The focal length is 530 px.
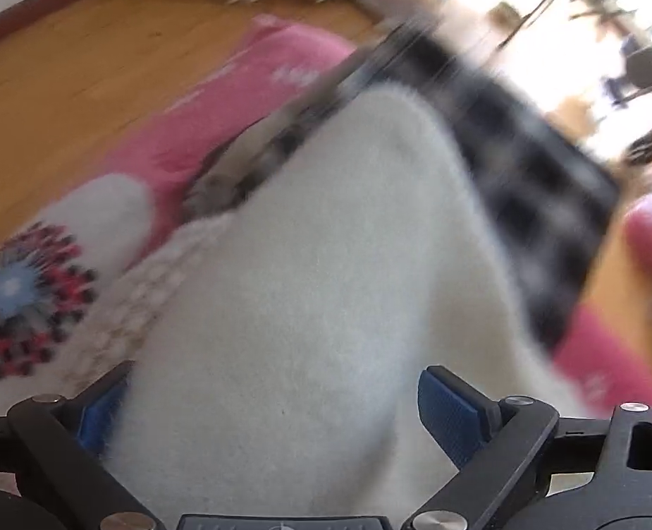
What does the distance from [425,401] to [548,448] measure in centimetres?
4.6

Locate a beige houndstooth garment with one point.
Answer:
(170,279)

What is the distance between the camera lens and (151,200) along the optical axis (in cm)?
37.9

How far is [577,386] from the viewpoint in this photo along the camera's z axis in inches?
19.77

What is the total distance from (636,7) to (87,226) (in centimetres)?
297.7

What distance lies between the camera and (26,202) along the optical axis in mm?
817

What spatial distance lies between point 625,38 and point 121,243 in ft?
7.303

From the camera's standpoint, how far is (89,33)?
1017mm

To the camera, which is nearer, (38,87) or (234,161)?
(234,161)

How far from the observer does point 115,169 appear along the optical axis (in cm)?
39.0

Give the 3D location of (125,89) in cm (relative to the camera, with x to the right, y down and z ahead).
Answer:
(-41.2, -36.3, 99.6)

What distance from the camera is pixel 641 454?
86 millimetres

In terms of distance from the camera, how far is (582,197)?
370mm

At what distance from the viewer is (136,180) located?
38.5cm

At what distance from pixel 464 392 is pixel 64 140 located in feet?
3.182

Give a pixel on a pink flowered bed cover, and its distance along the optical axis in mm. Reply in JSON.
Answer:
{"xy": [212, 102], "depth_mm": 450}

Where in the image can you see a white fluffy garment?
(311, 293)

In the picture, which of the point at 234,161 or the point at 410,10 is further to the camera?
the point at 410,10

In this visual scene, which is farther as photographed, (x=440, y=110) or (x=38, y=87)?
(x=38, y=87)

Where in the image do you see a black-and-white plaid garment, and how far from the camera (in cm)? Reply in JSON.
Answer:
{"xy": [529, 152], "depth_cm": 36.7}

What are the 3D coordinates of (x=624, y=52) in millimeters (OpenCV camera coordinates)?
(1208, -827, 1749)
